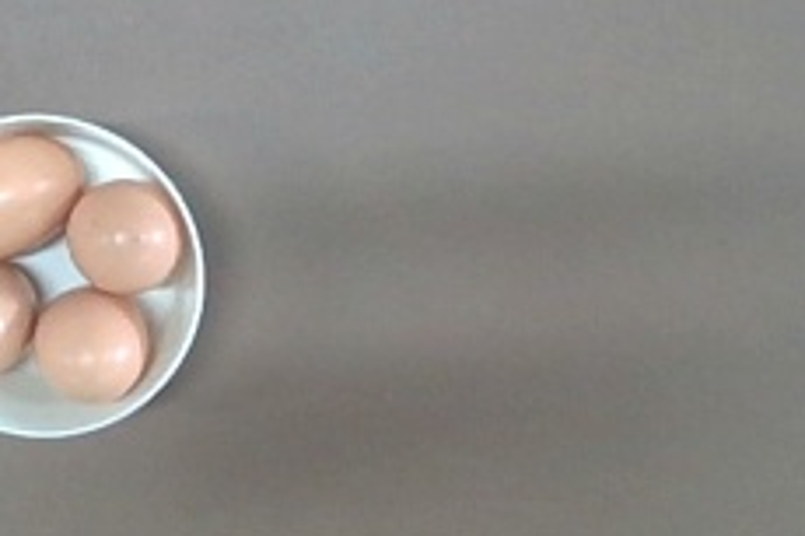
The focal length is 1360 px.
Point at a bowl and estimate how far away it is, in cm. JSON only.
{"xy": [22, 408], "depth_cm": 50.3}
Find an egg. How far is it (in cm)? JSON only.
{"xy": [8, 197], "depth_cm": 49.3}
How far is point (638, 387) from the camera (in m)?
0.535
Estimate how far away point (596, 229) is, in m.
0.528
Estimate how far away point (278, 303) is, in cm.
53.6
